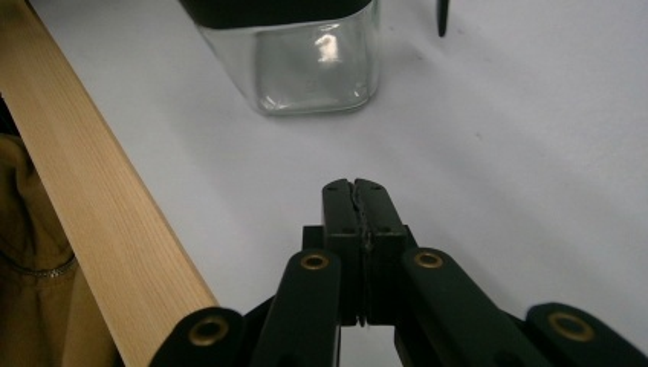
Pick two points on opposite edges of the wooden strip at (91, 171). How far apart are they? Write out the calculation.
True size ≈ 5.2 cm
Opposite edges: (49, 198), (123, 153)
Size in the image = √((123 - 49)² + (198 - 153)²) = 87 px
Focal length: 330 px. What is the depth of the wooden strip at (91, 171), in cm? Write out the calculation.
Depth = focal length · true size / size in the image = 330 · 5.2 / 87 = 19.7 cm
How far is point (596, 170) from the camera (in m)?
0.154
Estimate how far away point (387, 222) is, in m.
0.083
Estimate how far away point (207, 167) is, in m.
0.184
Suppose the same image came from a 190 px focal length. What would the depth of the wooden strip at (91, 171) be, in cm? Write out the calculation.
Depth = focal length · true size / size in the image = 190 · 5.2 / 87 = 11.4 cm
